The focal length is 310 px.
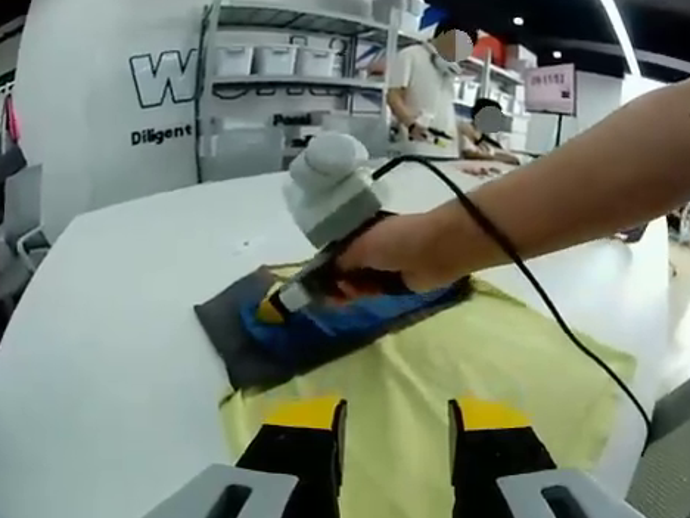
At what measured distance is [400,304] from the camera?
0.35 m

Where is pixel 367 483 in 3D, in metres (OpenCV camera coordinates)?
(0.009, 0.146, 0.167)

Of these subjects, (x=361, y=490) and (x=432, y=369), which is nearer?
(x=361, y=490)

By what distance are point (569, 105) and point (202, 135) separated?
2400mm

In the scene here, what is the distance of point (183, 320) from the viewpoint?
0.32 metres

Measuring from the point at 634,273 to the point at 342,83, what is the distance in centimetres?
232.0

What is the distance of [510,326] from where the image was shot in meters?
0.31

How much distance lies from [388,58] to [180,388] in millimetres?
2741

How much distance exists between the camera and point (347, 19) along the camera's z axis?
6.518 feet

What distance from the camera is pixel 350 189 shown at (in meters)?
0.22

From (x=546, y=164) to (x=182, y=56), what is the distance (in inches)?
109.29

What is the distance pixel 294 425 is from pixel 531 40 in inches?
243.47

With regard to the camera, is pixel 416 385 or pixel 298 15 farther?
pixel 298 15

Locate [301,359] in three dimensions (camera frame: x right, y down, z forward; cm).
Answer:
(-4.1, 9.0, 27.2)

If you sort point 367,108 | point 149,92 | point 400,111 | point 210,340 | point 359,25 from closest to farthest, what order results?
1. point 210,340
2. point 400,111
3. point 149,92
4. point 359,25
5. point 367,108

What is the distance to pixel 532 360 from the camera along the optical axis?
261 millimetres

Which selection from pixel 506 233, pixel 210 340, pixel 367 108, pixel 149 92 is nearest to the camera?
pixel 506 233

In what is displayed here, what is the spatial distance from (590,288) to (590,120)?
18.564 feet

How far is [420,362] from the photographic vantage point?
0.893 ft

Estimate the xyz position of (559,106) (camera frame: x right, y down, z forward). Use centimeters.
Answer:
(135.8, -101.8, 151.3)

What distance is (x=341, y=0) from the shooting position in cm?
238.3

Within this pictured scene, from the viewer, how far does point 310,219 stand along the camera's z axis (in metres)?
0.23

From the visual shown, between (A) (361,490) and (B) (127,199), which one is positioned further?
(B) (127,199)
